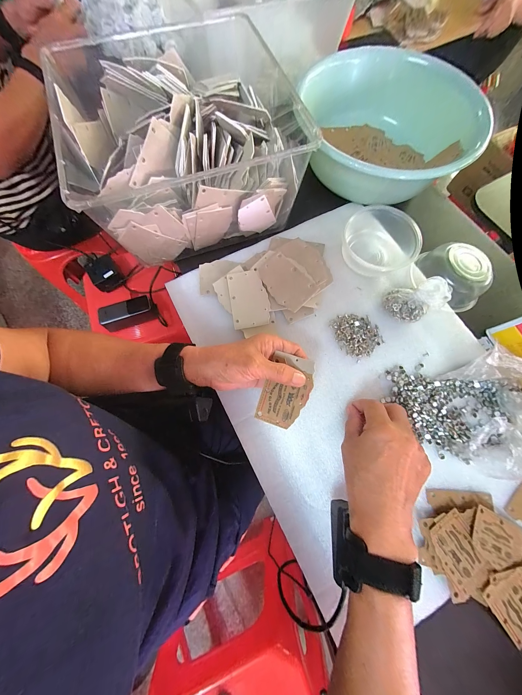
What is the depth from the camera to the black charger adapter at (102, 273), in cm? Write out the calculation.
Opposite edges: (90, 257), (113, 290)
Actual size across the line of sight ~ 11.5 cm
Apparent size = sqrt((113 - 90)**2 + (290 - 257)**2) = 40 px
Focal length ~ 240 px
Depth = focal length * actual size / apparent size = 240 * 11.5 / 40 = 69.0 cm
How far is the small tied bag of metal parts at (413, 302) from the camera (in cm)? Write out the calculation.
Opposite edges: (384, 309), (451, 287)
Actual size across the line of sight ~ 10.1 cm
Apparent size = sqrt((451 - 384)**2 + (309 - 287)**2) = 71 px
Depth = focal length * actual size / apparent size = 240 * 10.1 / 71 = 34.1 cm
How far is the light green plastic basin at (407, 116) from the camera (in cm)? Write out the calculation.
Opposite edges: (303, 102), (490, 103)
Actual size across the line of sight ~ 32.8 cm
Apparent size = sqrt((490 - 303)**2 + (103 - 102)**2) = 187 px
Depth = focal length * actual size / apparent size = 240 * 32.8 / 187 = 42.1 cm
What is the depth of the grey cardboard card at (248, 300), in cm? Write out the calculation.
Opposite edges: (244, 270), (254, 328)
Actual size across the line of sight ~ 8.5 cm
Apparent size = sqrt((254 - 244)**2 + (328 - 270)**2) = 59 px
Depth = focal length * actual size / apparent size = 240 * 8.5 / 59 = 34.6 cm
